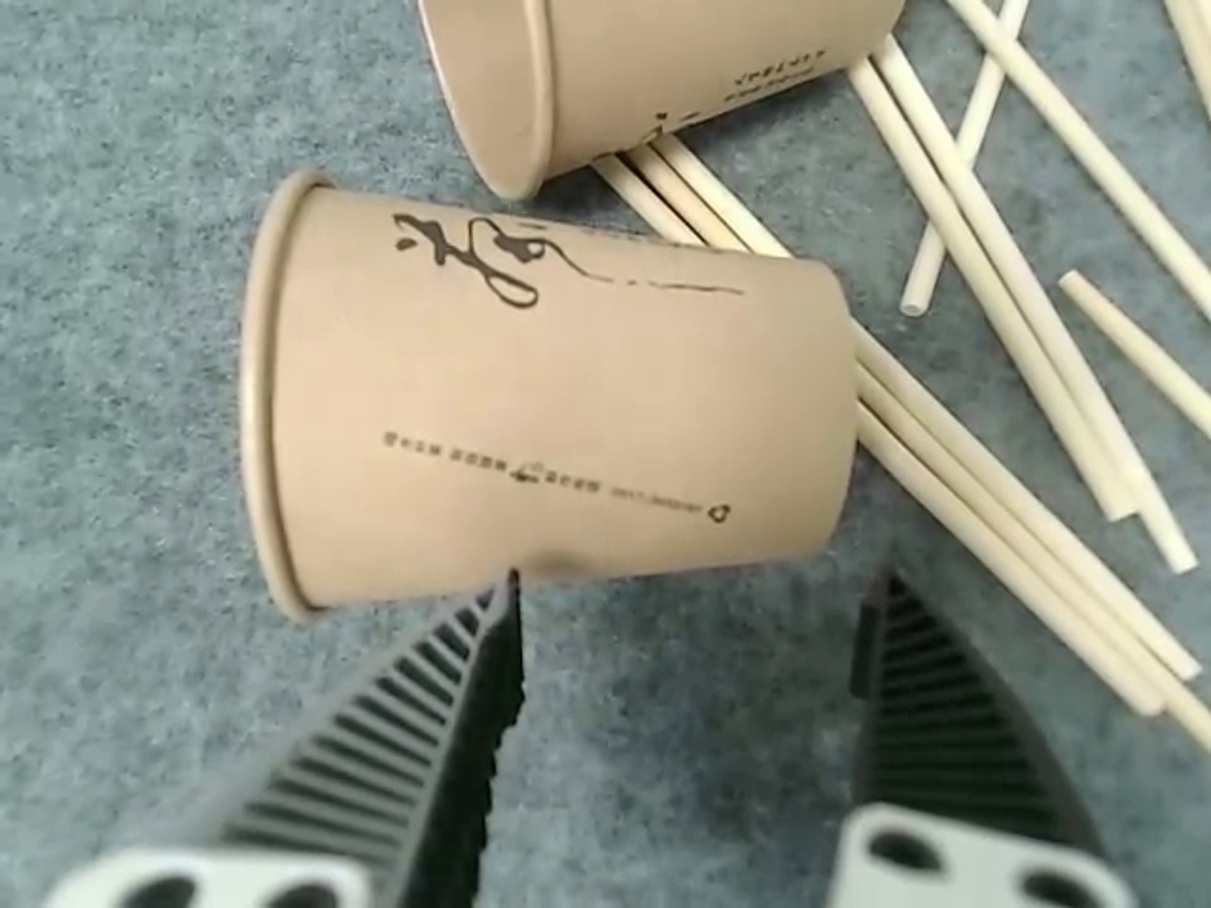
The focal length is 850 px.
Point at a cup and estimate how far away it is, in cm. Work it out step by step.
Position in the image: (481, 396)
Edge pixels: (240, 402), (849, 328)
Size in the image = √((849 − 240)² + (402 − 328)²) = 613 px
Physical size ≈ 9.0 cm
Depth = focal length × physical size ÷ size in the image = 850 × 9.0 ÷ 613 = 12.5 cm
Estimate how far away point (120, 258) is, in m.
0.201
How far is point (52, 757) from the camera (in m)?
0.170
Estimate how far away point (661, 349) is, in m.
0.125
